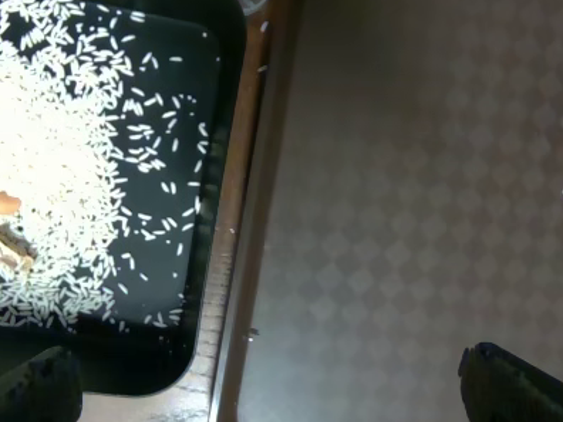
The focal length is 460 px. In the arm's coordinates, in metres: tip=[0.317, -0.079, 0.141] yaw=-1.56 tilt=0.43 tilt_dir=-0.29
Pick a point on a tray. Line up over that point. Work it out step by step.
Tray: pixel (132, 353)
Where the gripper would land: (227, 258)
Gap right in the image ≈ -0.049 m
Gap up in the image ≈ -0.048 m
Image right, in the arm's axes = (cos(yaw), sin(yaw)) = (cos(-1.56), sin(-1.56)) = (0.011, -1.000)
Image up, in the arm's axes = (-sin(yaw), cos(yaw)) = (1.000, 0.011)
Move = gap right × image right + gap up × image up = -0.049 × (0.011, -1.000) + (-0.048) × (1.000, 0.011) = (-0.049, 0.048) m
New position = tip + move = (0.317, -0.079) + (-0.049, 0.048) = (0.268, -0.031) m
Length of the move = √((-0.049)² + 0.048²) = 0.069 m
Already lined up (within 0.02 m)? 0.069 ≥ 0.02, so no
